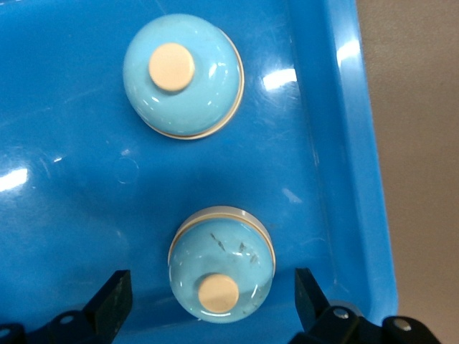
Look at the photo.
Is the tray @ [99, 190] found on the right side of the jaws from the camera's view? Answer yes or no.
No.
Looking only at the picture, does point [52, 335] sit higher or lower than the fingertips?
Lower.
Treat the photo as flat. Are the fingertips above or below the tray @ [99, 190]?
Below.
